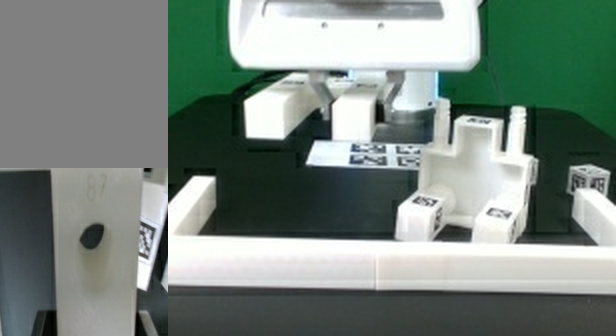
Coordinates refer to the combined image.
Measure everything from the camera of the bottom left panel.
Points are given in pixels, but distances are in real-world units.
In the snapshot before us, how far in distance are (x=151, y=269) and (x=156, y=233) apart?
0.084 feet

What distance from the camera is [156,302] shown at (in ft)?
0.616

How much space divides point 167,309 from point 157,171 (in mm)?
100

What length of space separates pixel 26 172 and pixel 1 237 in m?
0.052

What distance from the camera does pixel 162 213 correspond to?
165mm

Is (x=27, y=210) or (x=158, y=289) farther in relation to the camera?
(x=158, y=289)

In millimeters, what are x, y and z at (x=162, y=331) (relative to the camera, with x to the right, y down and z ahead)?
(105, 60, 196)

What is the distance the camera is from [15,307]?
181mm

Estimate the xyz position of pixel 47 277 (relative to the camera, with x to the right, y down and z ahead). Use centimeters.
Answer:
(-4.4, 1.8, 17.6)

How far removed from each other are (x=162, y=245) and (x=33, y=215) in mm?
152

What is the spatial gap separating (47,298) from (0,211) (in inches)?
3.04

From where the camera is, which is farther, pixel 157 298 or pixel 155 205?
pixel 157 298

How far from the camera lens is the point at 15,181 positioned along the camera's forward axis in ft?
0.506

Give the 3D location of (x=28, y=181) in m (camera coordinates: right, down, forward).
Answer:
(-0.060, -0.043, 0.155)

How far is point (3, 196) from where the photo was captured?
0.156 m

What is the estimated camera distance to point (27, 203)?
158 mm

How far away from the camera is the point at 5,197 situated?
6.16 inches

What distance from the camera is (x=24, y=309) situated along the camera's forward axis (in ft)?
0.598

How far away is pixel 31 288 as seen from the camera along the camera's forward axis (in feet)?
0.582

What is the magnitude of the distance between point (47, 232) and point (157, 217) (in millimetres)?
126

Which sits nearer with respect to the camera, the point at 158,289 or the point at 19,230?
the point at 19,230
